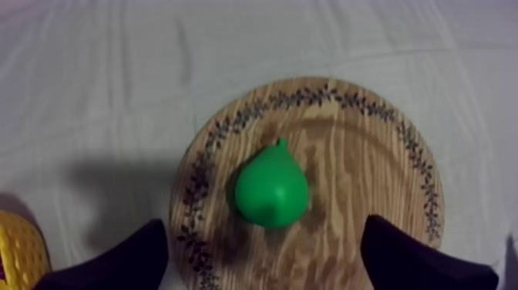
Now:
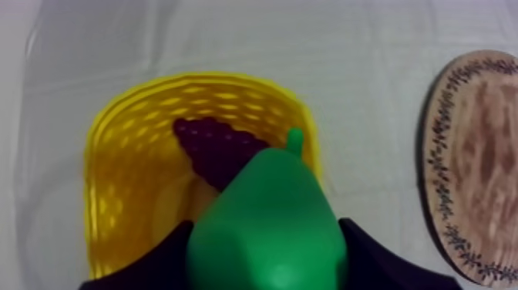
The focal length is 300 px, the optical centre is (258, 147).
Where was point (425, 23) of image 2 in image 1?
[205, 84]
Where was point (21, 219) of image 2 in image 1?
out of view
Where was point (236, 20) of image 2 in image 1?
[22, 124]
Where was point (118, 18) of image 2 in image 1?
out of view
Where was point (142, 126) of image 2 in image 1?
out of view
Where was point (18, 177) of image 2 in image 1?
out of view
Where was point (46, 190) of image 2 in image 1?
out of view
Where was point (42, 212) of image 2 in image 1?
out of view
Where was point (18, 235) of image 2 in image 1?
out of view
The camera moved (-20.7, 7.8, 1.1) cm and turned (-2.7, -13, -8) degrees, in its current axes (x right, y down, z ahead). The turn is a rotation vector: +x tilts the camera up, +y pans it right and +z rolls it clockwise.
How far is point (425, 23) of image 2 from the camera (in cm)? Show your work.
Match in image 1: (205, 84)
Lens distortion: too large to triangulate
Estimated depth: about 34.7 cm
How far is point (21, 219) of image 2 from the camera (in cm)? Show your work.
Match in image 1: out of view, so can't triangulate
Estimated depth: about 34.9 cm
